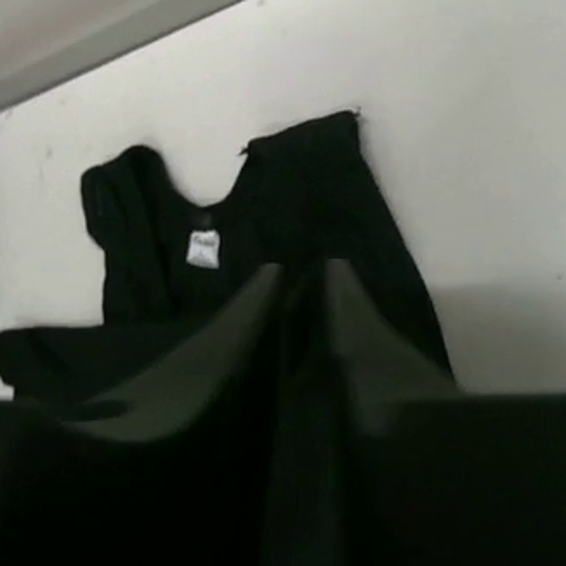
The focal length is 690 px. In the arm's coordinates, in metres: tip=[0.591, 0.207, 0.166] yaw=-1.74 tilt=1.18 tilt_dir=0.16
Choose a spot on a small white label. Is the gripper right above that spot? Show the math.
Small white label: at (204, 252)
Spot straight below the gripper: (547, 292)
Gap right in the image ≈ -0.186 m
Gap up in the image ≈ 0.029 m
Image right, in the arm's axes = (cos(yaw), sin(yaw)) = (cos(-1.74), sin(-1.74)) = (-0.168, -0.986)
Image up, in the arm's axes = (-sin(yaw), cos(yaw)) = (0.986, -0.168)
Move = gap right × image right + gap up × image up = -0.186 × (-0.168, -0.986) + 0.029 × (0.986, -0.168) = (0.060, 0.179) m
Target = tip + move = (0.591, 0.207) + (0.060, 0.179) = (0.651, 0.386) m
Length of the move = √(0.060² + 0.179²) = 0.189 m
Lined up (within 0.02 m)? 0.189 ≥ 0.02, so no
